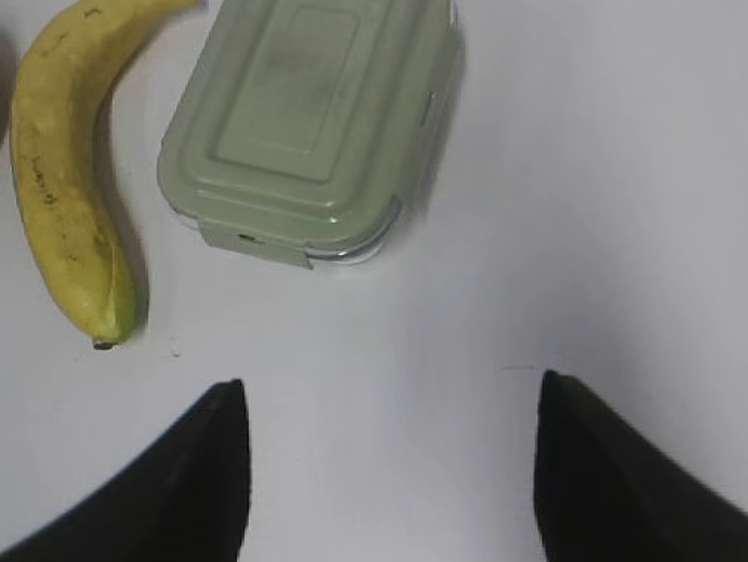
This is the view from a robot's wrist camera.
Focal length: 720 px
After a quarter turn to the left, which edge would the banana be closer to, the bottom or top?
=> Bottom.
The banana would end up on which side, left or right, if the picture were turned through 180°?
=> Right.
